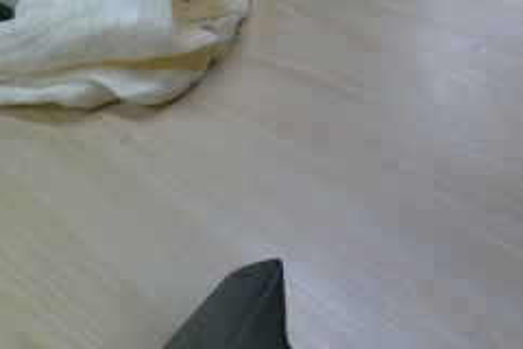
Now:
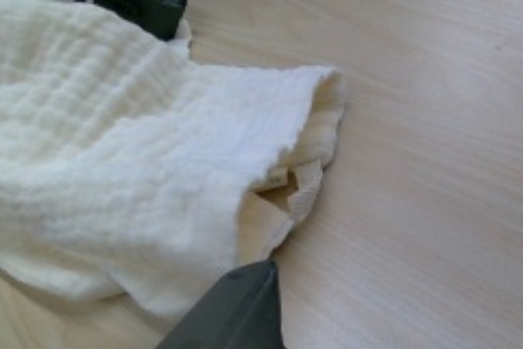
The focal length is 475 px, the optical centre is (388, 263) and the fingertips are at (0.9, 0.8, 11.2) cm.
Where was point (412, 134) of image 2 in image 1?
[384, 139]
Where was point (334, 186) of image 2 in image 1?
[302, 196]
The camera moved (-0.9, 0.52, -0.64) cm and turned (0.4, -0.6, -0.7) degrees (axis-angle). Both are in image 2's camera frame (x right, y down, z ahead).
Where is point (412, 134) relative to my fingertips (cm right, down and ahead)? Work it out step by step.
In image 1: (384, 139)
Lens distortion: small
Without the rotation = (384, 139) rotated by (-0.4, 0.6, 0.7) degrees = (390, 143)
Parallax in x = 390 - 412 = -22 px
Pixels from centre = 390 - 388 = 2 px
Depth = (focal length * move right - pixels from centre * move ahead) / parallax = (475 * (-0.9) - 2 * (-0.64)) / (-22) = (-427.5 - (-1.28)) / (-22) = -426.22 / (-22) = 19.4 cm
Right of the camera = (x - centre x) * depth / focal length = (412 - 388) * 19.4 / 475 = 1.0 cm
Down from the camera = (y - centre y) * depth / focal length = (134 - 263) * 19.4 / 475 = -5.3 cm
From the fingertips = (right, down, depth) - fingertips = (1.0, -5.3, 19.4) - (0.9, 0.8, 11.2) = (0.1, -6.1, 8.2) cm
Would closing now pinch that exact spot? no
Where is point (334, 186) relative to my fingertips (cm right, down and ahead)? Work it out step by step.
In image 1: (302, 196)
Lens distortion: small
Without the rotation = (302, 196) rotated by (-0.4, 0.6, 0.7) degrees = (308, 198)
Parallax in x = 308 - 334 = -26 px
Pixels from centre = 308 - 388 = -80 px
Depth = (focal length * move right - pixels from centre * move ahead) / parallax = (475 * (-0.9) - (-80) * (-0.64)) / (-26) = (-427.5 - 51.2) / (-26) = -478.7 / (-26) = 18.4 cm
Right of the camera = (x - centre x) * depth / focal length = (334 - 388) * 18.4 / 475 = -2.1 cm
Down from the camera = (y - centre y) * depth / focal length = (186 - 263) * 18.4 / 475 = -3.0 cm
From the fingertips = (right, down, depth) - fingertips = (-2.1, -3.0, 18.4) - (0.9, 0.8, 11.2) = (-3.0, -3.8, 7.2) cm
Would closing now pinch that exact spot? no
